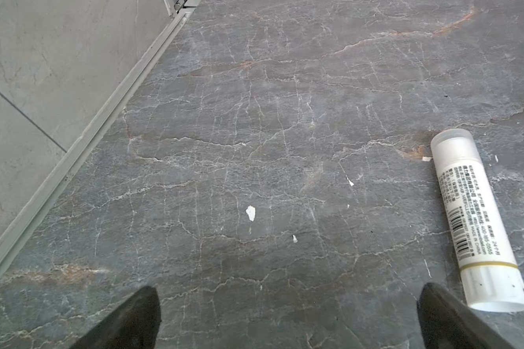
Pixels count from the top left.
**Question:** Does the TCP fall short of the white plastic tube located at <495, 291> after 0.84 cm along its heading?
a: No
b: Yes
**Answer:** b

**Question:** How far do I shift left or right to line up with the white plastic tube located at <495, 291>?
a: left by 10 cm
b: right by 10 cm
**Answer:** b

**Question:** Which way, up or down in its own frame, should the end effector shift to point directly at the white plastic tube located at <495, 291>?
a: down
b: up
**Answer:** a

